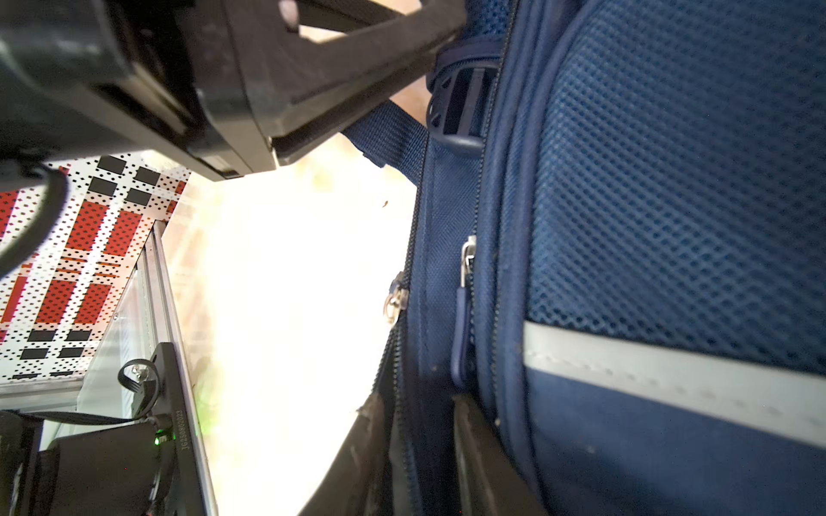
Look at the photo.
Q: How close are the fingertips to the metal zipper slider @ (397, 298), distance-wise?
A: 39 mm
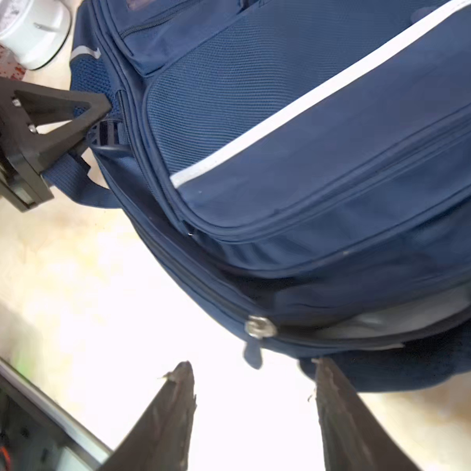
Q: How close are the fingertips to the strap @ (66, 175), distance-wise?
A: 208 mm
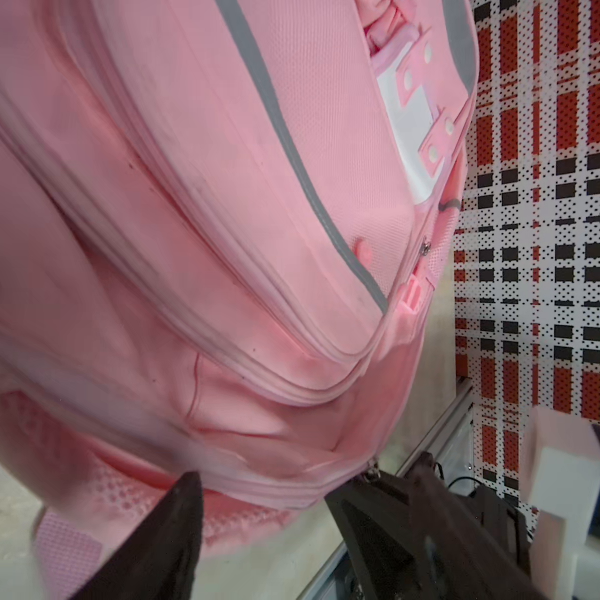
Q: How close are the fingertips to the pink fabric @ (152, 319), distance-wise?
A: 73 mm
